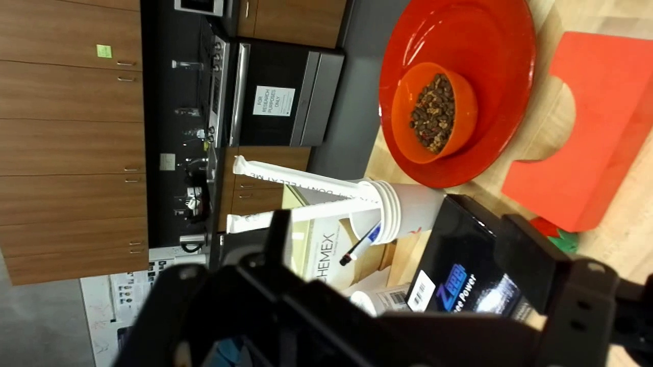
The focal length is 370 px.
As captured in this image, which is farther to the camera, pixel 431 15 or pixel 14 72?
pixel 14 72

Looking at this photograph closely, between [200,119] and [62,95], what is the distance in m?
0.85

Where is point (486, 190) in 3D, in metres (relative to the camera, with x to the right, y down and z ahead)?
(0.190, 0.009, 0.445)

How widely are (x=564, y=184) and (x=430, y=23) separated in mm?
273

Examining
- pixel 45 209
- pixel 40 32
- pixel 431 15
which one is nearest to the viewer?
pixel 431 15

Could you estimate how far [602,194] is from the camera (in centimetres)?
30.5

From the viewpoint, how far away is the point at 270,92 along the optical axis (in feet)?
7.94

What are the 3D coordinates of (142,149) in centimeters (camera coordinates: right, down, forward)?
(-127.2, -23.5, 257.5)

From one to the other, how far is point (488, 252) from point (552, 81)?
18.2 centimetres

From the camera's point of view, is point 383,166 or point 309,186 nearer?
point 309,186

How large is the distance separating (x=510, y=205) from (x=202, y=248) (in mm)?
3886

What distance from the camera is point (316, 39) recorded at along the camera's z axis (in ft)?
7.49

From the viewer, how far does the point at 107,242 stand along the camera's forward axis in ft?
10.02

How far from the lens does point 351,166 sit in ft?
8.48

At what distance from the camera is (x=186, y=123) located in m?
2.73

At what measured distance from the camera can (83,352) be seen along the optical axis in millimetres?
4348

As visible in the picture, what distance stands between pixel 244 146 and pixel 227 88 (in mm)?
611

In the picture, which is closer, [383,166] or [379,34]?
[383,166]

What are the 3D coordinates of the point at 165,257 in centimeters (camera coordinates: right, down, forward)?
(-167.5, 76.3, 388.2)

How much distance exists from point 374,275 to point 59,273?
3.39 metres

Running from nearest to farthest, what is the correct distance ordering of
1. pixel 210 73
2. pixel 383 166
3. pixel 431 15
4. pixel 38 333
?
pixel 431 15 → pixel 383 166 → pixel 210 73 → pixel 38 333

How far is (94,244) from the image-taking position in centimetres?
300.6

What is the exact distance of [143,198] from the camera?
2888mm
